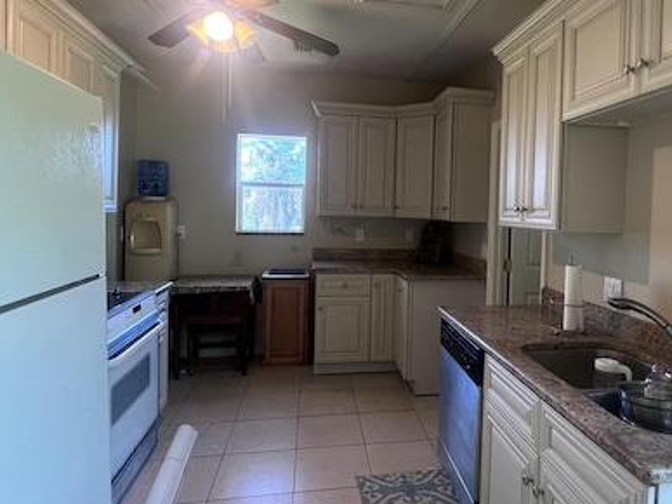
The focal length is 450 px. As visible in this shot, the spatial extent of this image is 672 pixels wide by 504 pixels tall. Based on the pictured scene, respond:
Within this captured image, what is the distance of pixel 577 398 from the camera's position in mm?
1322

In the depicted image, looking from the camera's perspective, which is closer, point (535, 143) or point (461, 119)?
point (535, 143)

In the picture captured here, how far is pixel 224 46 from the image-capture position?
8.86 feet

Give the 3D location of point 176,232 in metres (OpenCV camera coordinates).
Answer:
(-1.47, -0.22, 4.61)

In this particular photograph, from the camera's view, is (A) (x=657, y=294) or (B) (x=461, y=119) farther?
(B) (x=461, y=119)

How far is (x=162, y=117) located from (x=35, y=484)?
3906 millimetres

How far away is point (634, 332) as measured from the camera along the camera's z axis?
1840mm

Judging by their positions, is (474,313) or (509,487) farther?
(474,313)

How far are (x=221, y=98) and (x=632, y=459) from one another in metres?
4.47

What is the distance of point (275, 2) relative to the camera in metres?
2.27

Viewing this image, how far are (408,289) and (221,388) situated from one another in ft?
5.70

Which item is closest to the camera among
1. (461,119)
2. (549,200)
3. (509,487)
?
(509,487)

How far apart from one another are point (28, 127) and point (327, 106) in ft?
10.8

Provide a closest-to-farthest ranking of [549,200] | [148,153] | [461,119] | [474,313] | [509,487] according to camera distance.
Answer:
[509,487]
[549,200]
[474,313]
[461,119]
[148,153]

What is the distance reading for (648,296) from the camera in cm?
179

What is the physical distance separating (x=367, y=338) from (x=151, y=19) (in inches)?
119

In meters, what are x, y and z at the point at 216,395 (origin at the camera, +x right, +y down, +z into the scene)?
(-0.90, 1.11, 3.85)

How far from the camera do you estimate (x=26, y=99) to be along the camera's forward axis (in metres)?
1.20

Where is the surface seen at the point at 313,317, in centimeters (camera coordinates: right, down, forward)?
(-17, 60, 448)

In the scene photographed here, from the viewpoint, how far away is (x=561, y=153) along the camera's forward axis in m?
1.93

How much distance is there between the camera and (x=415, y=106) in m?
4.12

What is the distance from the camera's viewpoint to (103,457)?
1.70 meters

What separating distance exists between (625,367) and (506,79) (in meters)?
1.69
